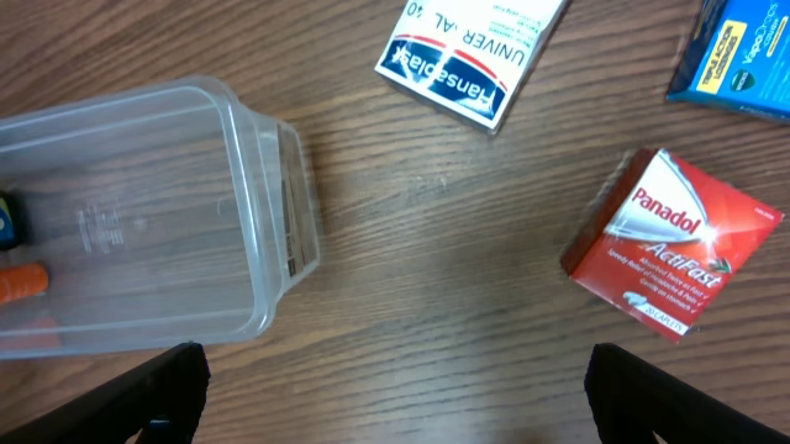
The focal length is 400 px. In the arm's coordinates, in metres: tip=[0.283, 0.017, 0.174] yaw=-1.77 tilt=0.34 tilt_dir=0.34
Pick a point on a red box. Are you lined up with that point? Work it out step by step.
Red box: pixel (675, 232)
Going straight down, the gripper lands at: (441, 235)
Gap right in the picture ≈ 0.129 m
Gap up in the picture ≈ 0.012 m
Picture right, in the arm's axes = (cos(yaw), sin(yaw)) = (cos(-1.77), sin(-1.77)) = (-0.198, -0.980)
Picture up, in the arm's axes = (-sin(yaw), cos(yaw)) = (0.980, -0.198)
Move = gap right × picture right + gap up × picture up = 0.129 × (-0.198, -0.980) + 0.012 × (0.980, -0.198) = (-0.014, -0.129) m
New position = tip + move = (0.283, 0.017) + (-0.014, -0.129) = (0.269, -0.112) m
Length of the move = √((-0.014)² + (-0.129)²) = 0.130 m
Lined up (within 0.02 m)? 0.130 ≥ 0.02, so no
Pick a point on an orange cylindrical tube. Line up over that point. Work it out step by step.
Orange cylindrical tube: pixel (22, 279)
Going straight down, the gripper lands at: (441, 235)
Gap right in the picture ≈ -0.345 m
Gap up in the picture ≈ -0.046 m
Picture right, in the arm's axes = (cos(yaw), sin(yaw)) = (cos(-1.77), sin(-1.77)) = (-0.198, -0.980)
Picture up, in the arm's axes = (-sin(yaw), cos(yaw)) = (0.980, -0.198)
Move = gap right × picture right + gap up × picture up = -0.345 × (-0.198, -0.980) + (-0.046) × (0.980, -0.198) = (0.023, 0.347) m
New position = tip + move = (0.283, 0.017) + (0.023, 0.347) = (0.306, 0.364) m
Length of the move = √(0.023² + 0.347²) = 0.348 m
Already lined up (within 0.02 m)? 0.348 ≥ 0.02, so no
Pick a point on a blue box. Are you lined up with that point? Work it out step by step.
Blue box: pixel (733, 69)
Going straight down, the gripper lands at: (441, 235)
Gap right in the picture ≈ 0.150 m
Gap up in the picture ≈ 0.097 m
Picture right, in the arm's axes = (cos(yaw), sin(yaw)) = (cos(-1.77), sin(-1.77)) = (-0.198, -0.980)
Picture up, in the arm's axes = (-sin(yaw), cos(yaw)) = (0.980, -0.198)
Move = gap right × picture right + gap up × picture up = 0.150 × (-0.198, -0.980) + 0.097 × (0.980, -0.198) = (0.065, -0.166) m
New position = tip + move = (0.283, 0.017) + (0.065, -0.166) = (0.348, -0.149) m
Length of the move = √(0.065² + (-0.166)²) = 0.178 m
Lined up (within 0.02 m)? 0.178 ≥ 0.02, so no
